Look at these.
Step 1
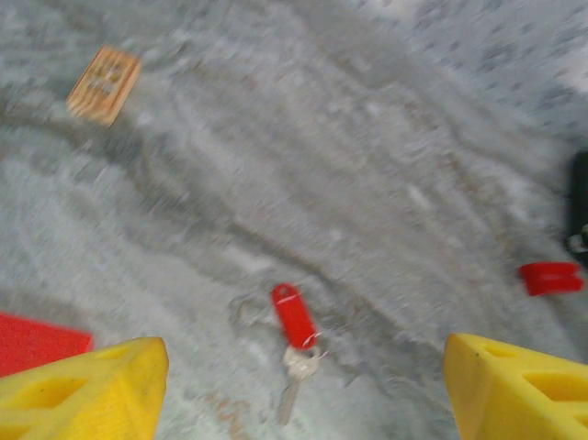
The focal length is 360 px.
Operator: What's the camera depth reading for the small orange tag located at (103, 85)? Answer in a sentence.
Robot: In camera coordinates, the small orange tag located at (103, 85) has a depth of 10.5 inches.
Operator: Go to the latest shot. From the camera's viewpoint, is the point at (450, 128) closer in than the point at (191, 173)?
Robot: No
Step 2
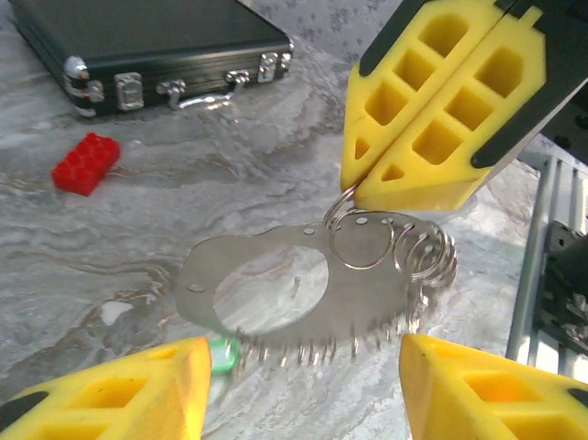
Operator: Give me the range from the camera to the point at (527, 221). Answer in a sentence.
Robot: Measured from the camera, the point at (527, 221) is 19.4 inches away.
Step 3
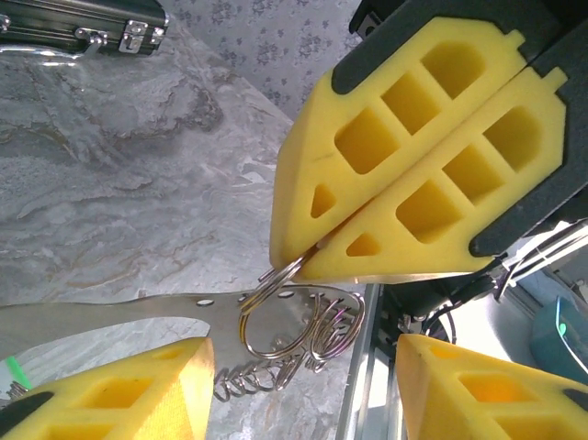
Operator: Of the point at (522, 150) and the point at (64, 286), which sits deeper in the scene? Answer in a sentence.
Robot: Depth comparison of the point at (522, 150) and the point at (64, 286): the farther is the point at (64, 286).
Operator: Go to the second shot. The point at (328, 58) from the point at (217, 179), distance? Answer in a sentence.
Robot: The Euclidean distance from the point at (328, 58) to the point at (217, 179) measures 15.6 inches.
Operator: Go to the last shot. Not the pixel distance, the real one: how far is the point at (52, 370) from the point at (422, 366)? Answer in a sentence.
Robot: Measured in 3D, the distance from the point at (52, 370) to the point at (422, 366) is 8.9 inches.
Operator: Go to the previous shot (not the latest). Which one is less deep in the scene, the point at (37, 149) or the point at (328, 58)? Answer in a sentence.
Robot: Comparing the point at (37, 149) and the point at (328, 58), the smaller distance from the camera belongs to the point at (37, 149).
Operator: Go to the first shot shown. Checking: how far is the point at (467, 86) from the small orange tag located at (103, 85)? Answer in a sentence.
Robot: The actual distance between the point at (467, 86) and the small orange tag located at (103, 85) is close to 18.2 inches.
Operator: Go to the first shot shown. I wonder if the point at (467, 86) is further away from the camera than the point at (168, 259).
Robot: Yes
